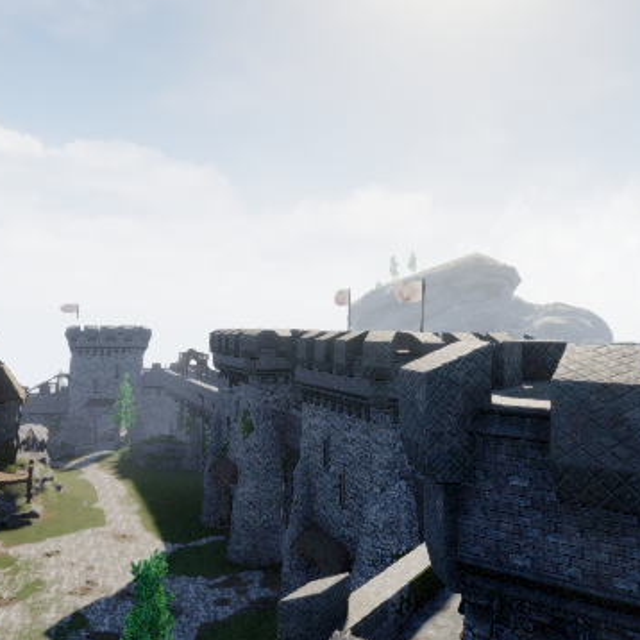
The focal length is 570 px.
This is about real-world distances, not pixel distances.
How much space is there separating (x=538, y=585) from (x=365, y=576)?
20.3 metres

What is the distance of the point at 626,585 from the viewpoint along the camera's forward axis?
8307 mm

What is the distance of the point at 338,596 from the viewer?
14528 millimetres

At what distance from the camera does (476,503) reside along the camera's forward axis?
9.60m

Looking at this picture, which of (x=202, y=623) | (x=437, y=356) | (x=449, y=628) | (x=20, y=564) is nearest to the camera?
(x=437, y=356)

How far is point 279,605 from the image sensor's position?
47.6ft

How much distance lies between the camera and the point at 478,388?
31.6 ft

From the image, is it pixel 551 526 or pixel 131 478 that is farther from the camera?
pixel 131 478

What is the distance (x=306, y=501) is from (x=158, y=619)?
66.2ft

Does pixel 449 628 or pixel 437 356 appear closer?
pixel 437 356

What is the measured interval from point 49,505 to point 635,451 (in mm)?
57446

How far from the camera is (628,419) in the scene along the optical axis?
25.7ft

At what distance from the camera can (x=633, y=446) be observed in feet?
25.6

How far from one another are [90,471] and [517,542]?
70.9 metres

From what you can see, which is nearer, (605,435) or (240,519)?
(605,435)

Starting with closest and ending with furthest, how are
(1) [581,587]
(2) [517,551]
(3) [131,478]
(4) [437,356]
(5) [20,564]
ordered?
(1) [581,587] → (2) [517,551] → (4) [437,356] → (5) [20,564] → (3) [131,478]

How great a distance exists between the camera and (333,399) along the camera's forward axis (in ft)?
106

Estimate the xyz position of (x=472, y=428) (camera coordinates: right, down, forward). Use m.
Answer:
(2.57, 1.78, 9.57)

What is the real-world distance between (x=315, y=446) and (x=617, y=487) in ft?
90.2

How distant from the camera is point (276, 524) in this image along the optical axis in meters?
45.7

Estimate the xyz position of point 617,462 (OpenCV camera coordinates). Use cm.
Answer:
(414, 196, 791)

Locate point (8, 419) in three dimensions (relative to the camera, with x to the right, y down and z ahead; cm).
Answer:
(-2891, 911, 5589)

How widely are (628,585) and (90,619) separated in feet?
116
